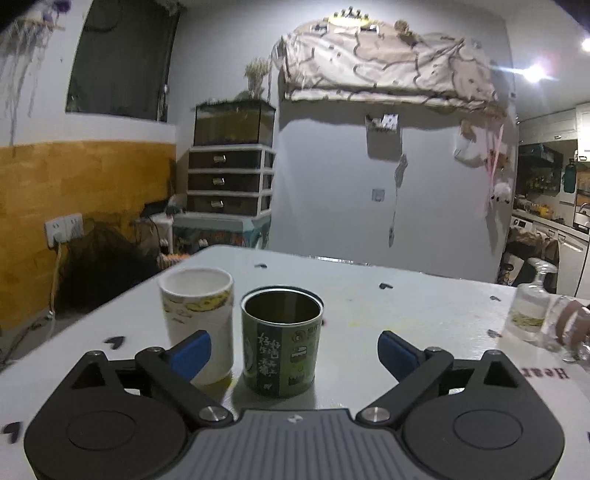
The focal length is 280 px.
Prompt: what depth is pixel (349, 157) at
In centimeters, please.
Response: Depth: 107.6 cm.

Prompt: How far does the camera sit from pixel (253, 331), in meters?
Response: 0.218 m from the camera.

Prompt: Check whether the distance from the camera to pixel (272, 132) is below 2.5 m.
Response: Yes.

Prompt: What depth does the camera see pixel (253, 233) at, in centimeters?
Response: Roughly 106.2 cm from the viewpoint.

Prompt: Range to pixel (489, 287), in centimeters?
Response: About 51.9 cm.

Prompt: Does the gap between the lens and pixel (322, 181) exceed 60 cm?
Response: Yes.

